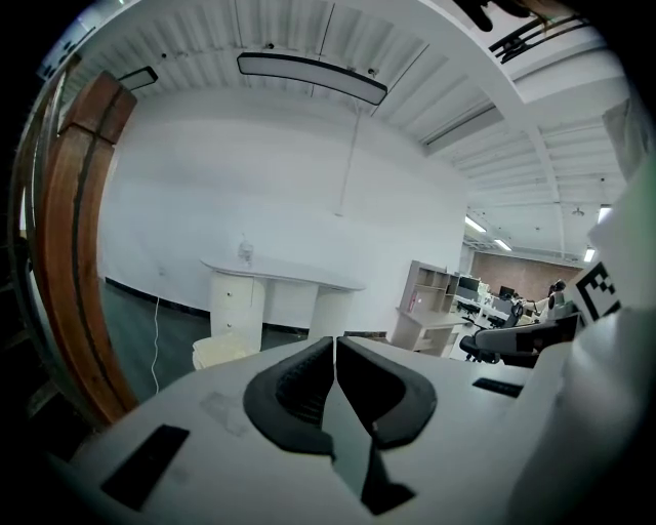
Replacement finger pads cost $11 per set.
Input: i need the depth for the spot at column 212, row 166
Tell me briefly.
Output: Estimated at 1.124 m.
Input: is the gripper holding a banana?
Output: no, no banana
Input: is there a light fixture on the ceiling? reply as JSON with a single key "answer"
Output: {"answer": "yes"}
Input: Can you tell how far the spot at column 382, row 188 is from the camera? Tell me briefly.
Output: Maybe 1.531 m.
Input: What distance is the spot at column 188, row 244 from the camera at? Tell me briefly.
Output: Somewhere near 1.165 m.
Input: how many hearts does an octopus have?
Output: three hearts
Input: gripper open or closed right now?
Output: It looks closed or nearly closed, with the two black fingertips almost touching.
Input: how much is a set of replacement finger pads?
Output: A set of replacement finger pads costs $11.
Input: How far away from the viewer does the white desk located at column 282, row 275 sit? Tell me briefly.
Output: Roughly 0.900 m from the viewpoint.
